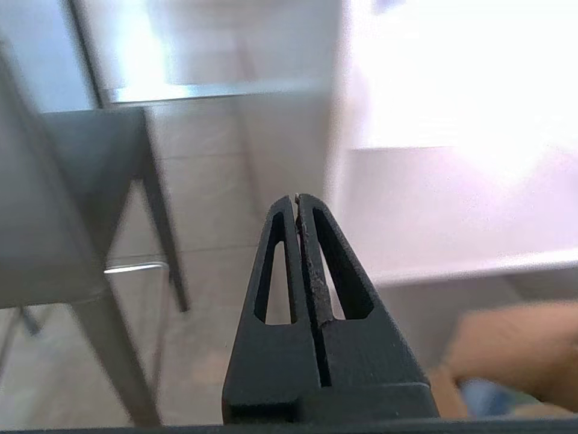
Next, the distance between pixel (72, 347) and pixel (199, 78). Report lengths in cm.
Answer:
155.7 centimetres
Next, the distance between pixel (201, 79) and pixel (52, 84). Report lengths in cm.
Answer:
74.3 centimetres
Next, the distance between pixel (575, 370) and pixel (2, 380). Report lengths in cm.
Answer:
119.3 centimetres
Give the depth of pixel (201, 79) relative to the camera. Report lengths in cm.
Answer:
206.2 centimetres
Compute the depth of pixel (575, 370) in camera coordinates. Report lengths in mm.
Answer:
715 millimetres
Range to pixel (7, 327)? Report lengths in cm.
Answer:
96.1 centimetres
